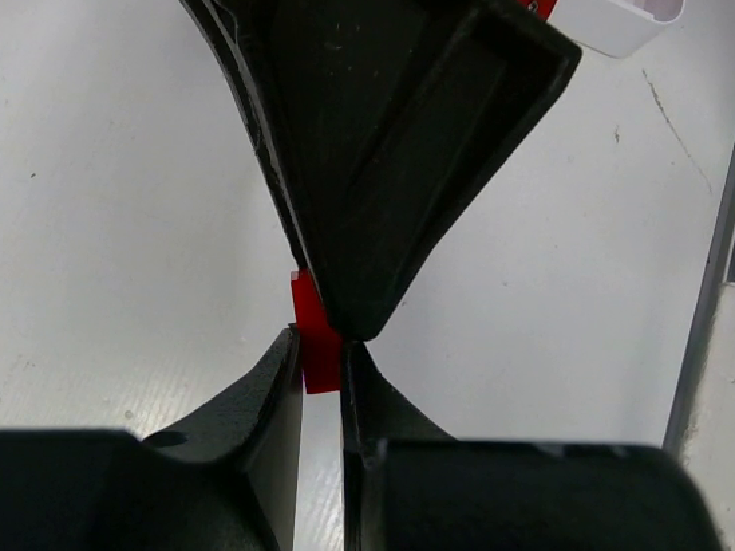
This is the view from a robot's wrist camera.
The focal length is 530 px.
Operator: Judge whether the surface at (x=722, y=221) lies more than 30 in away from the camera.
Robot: no
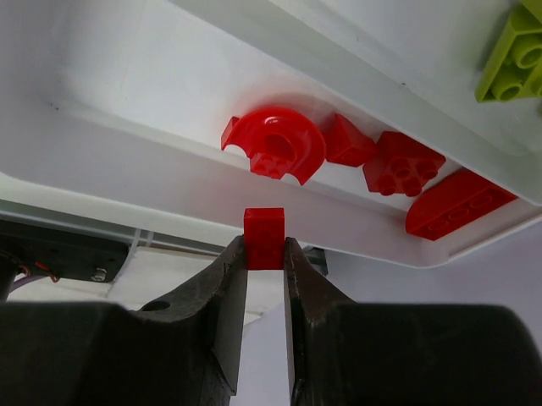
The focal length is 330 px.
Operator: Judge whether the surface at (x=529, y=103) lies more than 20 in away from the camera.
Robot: no
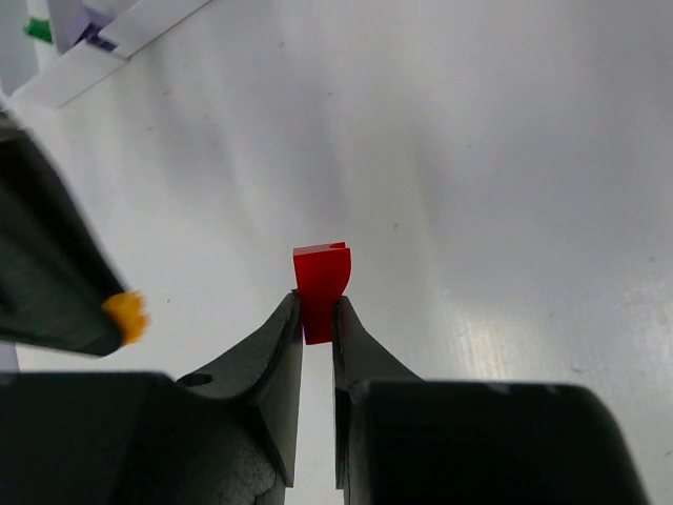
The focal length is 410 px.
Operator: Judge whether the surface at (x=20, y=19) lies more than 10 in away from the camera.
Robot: yes
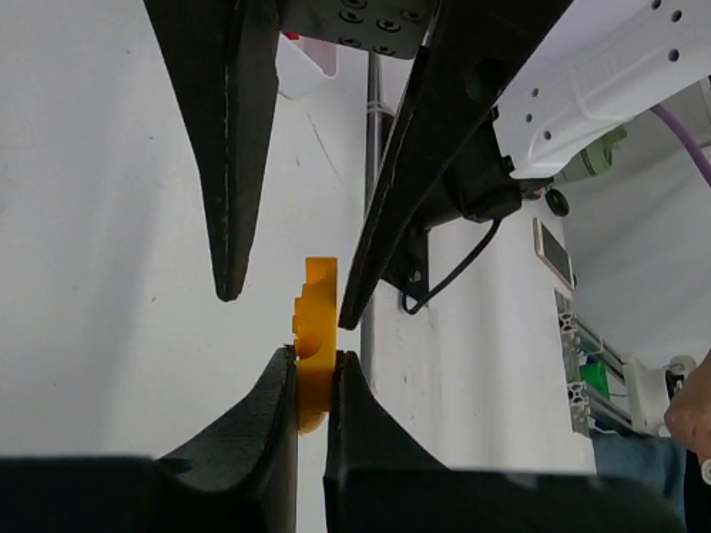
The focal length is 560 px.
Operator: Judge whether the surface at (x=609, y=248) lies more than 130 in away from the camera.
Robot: no
